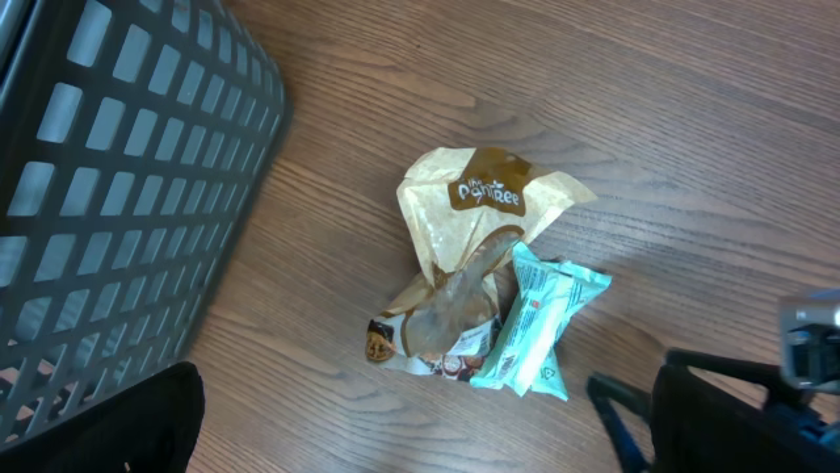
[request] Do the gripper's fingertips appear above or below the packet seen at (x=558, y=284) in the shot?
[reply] Below.
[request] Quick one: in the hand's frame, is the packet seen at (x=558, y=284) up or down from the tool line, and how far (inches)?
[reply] Down: 4 in.
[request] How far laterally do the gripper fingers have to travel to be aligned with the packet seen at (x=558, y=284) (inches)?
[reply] Right: 4 in.
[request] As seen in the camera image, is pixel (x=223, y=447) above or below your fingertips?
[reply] Below.
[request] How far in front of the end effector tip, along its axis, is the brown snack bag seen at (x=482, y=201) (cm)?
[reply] 23 cm.
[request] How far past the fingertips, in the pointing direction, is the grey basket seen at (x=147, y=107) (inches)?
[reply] 7 in.
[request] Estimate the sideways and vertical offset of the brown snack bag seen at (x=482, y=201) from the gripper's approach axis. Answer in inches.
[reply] Right: 2 in, then down: 2 in.
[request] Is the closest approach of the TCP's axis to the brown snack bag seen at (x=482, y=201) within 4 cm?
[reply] No.
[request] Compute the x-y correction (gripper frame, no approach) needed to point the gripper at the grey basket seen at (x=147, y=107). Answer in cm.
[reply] Left: 15 cm, then up: 3 cm.
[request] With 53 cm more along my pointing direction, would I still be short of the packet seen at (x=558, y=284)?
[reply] No.
